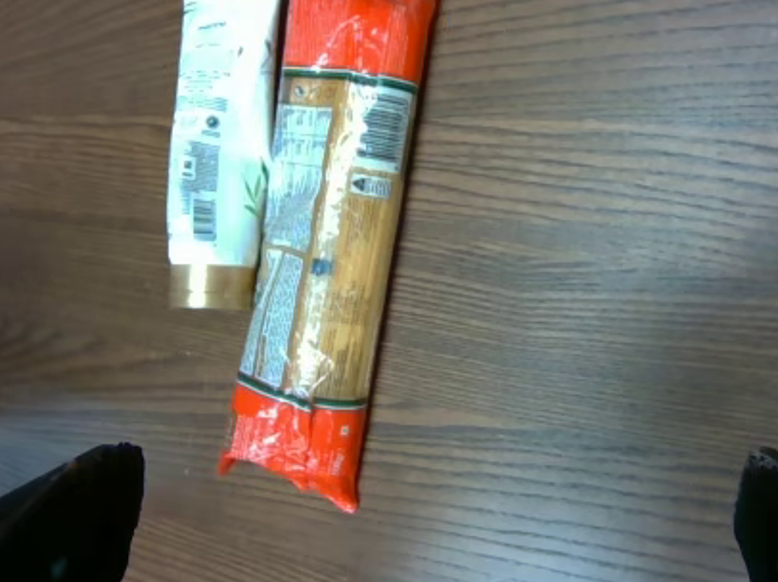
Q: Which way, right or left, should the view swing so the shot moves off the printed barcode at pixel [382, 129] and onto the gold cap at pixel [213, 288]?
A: left
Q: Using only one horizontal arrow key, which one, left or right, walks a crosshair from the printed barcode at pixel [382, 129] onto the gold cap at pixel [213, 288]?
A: left
